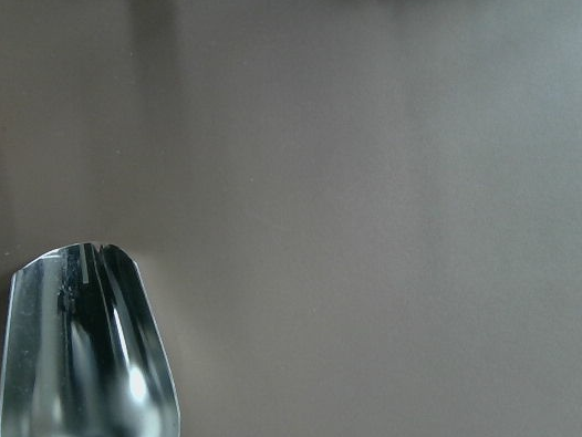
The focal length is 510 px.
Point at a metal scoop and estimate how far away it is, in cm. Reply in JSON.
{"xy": [89, 407], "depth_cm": 28.4}
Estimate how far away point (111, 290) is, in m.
0.291
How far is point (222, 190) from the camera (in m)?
0.298
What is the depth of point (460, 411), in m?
0.306
